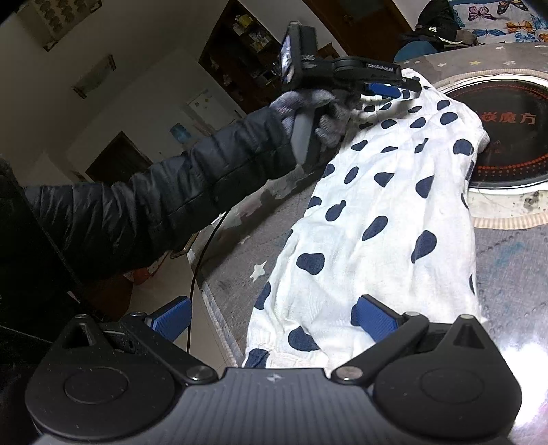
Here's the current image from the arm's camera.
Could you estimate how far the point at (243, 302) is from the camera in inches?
Around 10.8 in.

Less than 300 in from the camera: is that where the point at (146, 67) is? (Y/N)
Y.

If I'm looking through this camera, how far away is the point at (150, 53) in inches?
Around 121.5 in.

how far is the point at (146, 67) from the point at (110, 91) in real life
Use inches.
Around 29.9 in.

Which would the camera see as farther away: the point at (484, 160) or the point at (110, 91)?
The point at (110, 91).

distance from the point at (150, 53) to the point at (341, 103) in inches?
Around 180.7 in.

